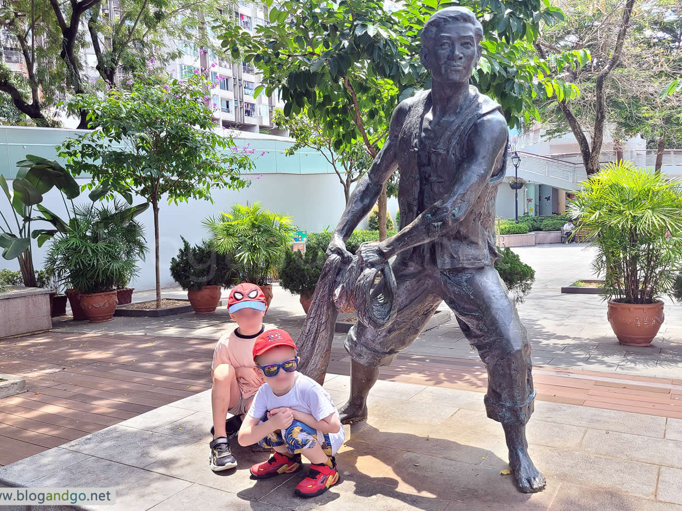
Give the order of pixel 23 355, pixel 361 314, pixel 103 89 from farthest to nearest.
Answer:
1. pixel 103 89
2. pixel 23 355
3. pixel 361 314

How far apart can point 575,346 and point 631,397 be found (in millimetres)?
2548

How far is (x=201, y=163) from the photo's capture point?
10067mm

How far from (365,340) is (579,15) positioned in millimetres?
12934

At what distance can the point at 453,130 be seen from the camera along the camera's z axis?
2.90 m

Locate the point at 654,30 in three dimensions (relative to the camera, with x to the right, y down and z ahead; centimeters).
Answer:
(1004, -718, 1926)

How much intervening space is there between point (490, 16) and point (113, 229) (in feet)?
23.5

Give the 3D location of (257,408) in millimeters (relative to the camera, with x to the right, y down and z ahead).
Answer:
(-403, 738, 2920)

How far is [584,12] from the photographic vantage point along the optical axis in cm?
1317

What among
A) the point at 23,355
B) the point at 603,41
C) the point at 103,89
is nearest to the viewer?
the point at 23,355

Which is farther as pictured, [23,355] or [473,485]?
[23,355]

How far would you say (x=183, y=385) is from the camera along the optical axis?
18.9ft

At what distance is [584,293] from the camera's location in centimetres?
1191

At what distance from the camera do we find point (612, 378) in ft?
18.5

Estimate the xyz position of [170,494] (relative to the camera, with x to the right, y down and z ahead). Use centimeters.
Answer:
(-81, 114, 287)

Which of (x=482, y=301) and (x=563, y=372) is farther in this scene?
(x=563, y=372)

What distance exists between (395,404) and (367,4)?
385 cm

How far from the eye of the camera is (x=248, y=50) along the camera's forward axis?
687cm

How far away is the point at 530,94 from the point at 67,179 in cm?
748

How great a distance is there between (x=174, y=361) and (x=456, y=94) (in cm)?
500

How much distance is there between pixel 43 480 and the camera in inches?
120

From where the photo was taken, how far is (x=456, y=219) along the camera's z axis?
2.68 metres

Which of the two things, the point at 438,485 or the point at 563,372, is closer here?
the point at 438,485
